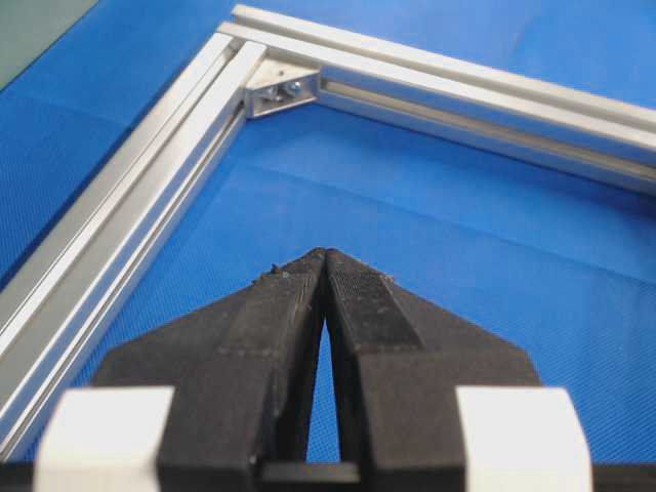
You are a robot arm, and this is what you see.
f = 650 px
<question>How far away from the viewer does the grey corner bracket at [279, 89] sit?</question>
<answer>around 323 mm</answer>
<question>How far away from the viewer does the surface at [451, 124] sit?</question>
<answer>around 321 mm</answer>
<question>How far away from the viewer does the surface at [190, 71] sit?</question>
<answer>around 312 mm</answer>
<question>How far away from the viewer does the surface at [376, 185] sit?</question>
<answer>around 308 mm</answer>
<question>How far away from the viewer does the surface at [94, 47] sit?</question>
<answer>around 360 mm</answer>
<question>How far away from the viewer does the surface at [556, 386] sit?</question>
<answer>around 247 mm</answer>
